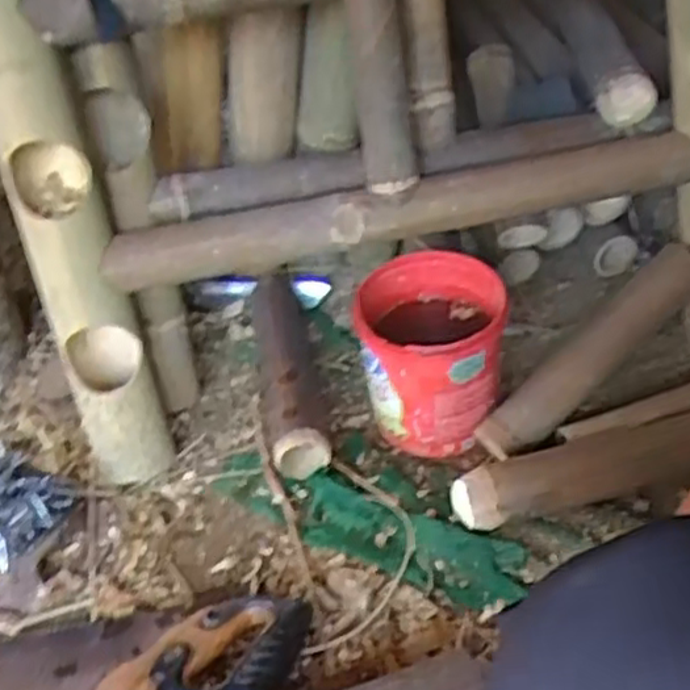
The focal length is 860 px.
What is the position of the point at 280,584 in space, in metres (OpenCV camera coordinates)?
(-0.057, 0.214, 0.769)

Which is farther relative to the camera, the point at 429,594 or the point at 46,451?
the point at 46,451

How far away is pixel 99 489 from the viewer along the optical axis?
2.785ft

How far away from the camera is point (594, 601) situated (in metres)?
0.218

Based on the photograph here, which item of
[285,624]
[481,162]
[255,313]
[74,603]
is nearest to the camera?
[285,624]

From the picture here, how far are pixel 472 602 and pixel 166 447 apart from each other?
33.5 centimetres

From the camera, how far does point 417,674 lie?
2.075ft

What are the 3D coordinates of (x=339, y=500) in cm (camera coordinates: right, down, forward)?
(-0.5, 14.4, 79.9)

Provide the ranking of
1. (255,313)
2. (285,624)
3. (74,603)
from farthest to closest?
1. (255,313)
2. (74,603)
3. (285,624)

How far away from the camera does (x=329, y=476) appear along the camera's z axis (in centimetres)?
81.1

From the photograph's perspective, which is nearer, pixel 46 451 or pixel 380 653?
pixel 380 653

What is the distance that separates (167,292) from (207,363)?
0.164m

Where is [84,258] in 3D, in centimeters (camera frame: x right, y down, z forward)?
(-22.8, -7.6, 75.7)

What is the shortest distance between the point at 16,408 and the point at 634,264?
0.741 m

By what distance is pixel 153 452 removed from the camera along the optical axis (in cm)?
84.0

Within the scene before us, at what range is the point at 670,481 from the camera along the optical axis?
772 millimetres

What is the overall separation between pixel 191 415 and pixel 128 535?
14.7 centimetres

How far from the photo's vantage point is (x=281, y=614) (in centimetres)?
68.6

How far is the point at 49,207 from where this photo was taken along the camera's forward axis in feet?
2.469

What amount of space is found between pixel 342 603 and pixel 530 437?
9.42 inches

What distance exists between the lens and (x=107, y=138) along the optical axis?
2.658ft

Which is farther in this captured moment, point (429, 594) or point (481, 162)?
point (481, 162)

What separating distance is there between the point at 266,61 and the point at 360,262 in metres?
0.290
